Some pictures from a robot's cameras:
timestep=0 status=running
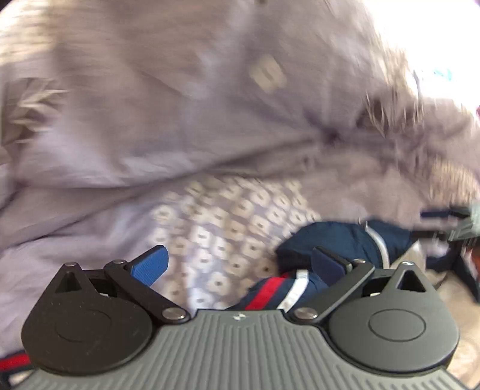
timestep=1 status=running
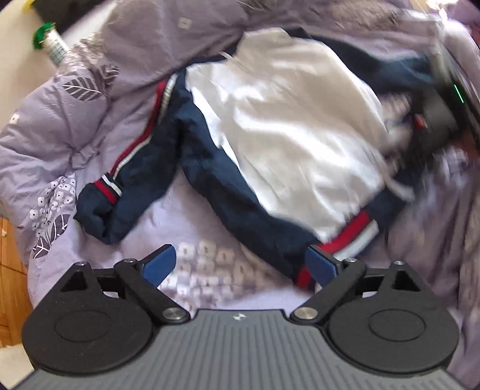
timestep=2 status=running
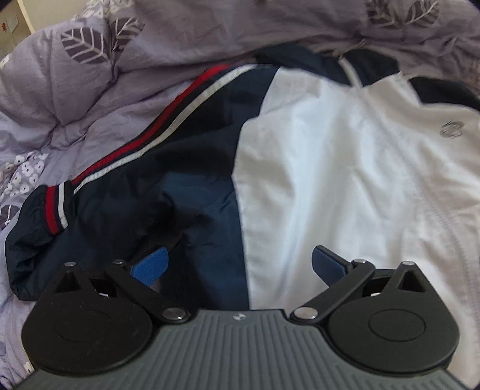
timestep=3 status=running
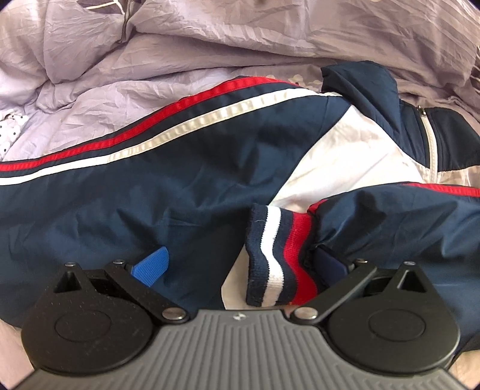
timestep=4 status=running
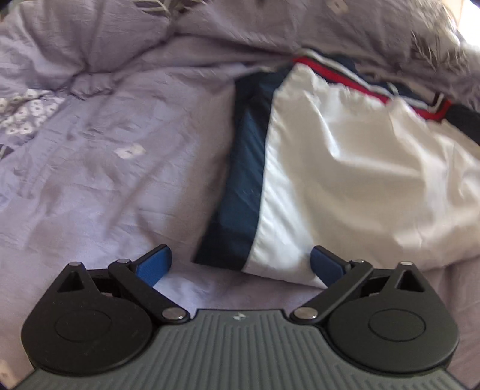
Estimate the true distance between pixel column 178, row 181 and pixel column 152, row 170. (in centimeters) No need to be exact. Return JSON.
{"result_cm": 3}
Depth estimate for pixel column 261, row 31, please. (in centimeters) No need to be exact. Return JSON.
{"result_cm": 28}
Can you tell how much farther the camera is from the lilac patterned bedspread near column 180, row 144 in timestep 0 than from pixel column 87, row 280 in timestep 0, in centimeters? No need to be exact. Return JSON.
{"result_cm": 12}
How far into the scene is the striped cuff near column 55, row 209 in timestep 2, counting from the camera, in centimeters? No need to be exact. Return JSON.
{"result_cm": 22}
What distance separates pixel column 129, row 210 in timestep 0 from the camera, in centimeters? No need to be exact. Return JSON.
{"result_cm": 20}
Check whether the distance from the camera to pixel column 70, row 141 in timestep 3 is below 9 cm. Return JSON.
{"result": false}
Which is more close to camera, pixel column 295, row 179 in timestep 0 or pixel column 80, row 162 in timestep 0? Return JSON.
{"result": "pixel column 80, row 162 in timestep 0"}
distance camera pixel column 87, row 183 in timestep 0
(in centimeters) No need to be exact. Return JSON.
{"result_cm": 16}
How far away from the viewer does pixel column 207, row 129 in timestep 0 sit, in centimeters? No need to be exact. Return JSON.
{"result_cm": 20}
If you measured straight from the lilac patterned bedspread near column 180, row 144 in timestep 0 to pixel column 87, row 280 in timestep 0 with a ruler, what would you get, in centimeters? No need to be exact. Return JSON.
{"result_cm": 14}
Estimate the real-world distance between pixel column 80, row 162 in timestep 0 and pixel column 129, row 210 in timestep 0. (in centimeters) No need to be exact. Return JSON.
{"result_cm": 7}
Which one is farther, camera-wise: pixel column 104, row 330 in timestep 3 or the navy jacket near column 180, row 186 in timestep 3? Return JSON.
{"result": "navy jacket near column 180, row 186 in timestep 3"}
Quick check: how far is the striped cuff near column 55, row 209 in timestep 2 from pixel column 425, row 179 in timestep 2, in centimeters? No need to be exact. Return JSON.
{"result_cm": 42}
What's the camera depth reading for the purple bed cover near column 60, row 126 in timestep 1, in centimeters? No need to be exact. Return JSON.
{"result_cm": 38}
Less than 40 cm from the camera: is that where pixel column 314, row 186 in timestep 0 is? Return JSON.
{"result": true}
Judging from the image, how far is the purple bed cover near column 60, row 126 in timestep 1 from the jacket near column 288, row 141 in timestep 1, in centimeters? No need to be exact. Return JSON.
{"result_cm": 50}
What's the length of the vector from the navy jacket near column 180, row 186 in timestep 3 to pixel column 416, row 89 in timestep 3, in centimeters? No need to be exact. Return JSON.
{"result_cm": 30}
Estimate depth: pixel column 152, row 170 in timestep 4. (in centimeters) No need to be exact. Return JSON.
{"result_cm": 20}
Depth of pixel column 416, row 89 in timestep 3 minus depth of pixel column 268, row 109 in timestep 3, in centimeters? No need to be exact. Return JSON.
{"result_cm": 5}
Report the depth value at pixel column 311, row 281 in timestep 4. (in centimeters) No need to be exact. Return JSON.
{"result_cm": 13}
